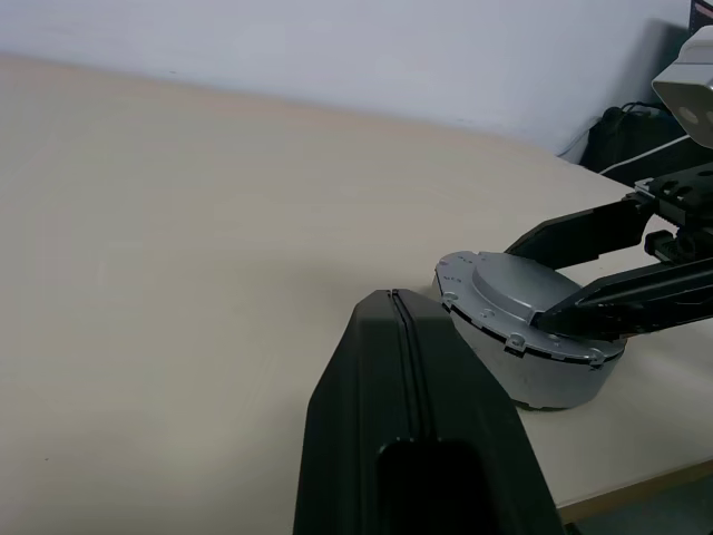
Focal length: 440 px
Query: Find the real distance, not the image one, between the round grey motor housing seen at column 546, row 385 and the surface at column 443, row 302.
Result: 5.3 centimeters
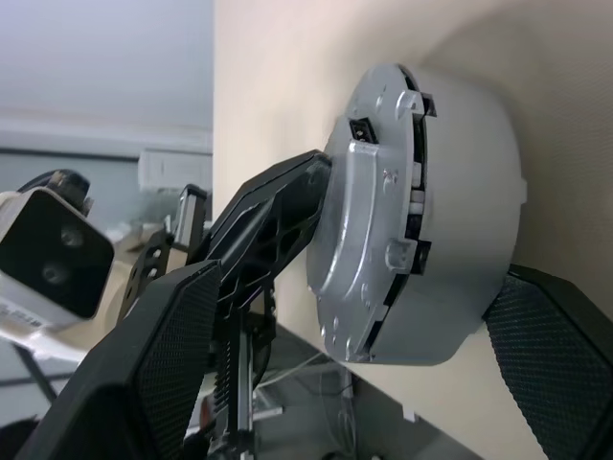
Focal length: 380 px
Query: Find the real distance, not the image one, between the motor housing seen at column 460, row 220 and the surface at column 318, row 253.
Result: 4.6 centimeters
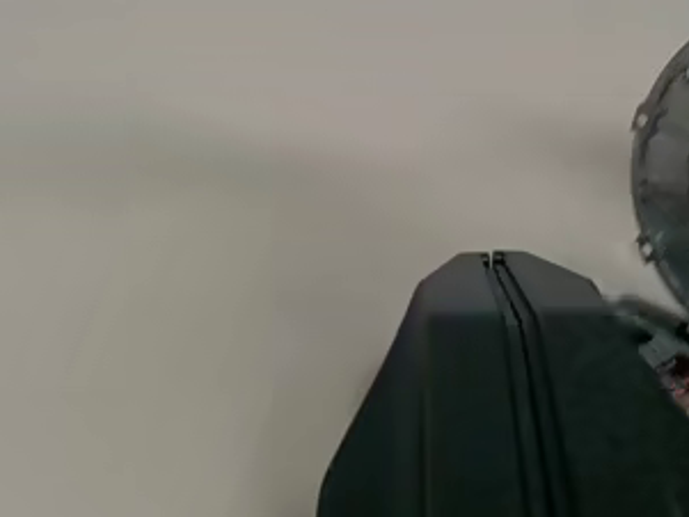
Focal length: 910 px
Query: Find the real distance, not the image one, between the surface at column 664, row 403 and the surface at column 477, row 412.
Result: 1.4 centimeters
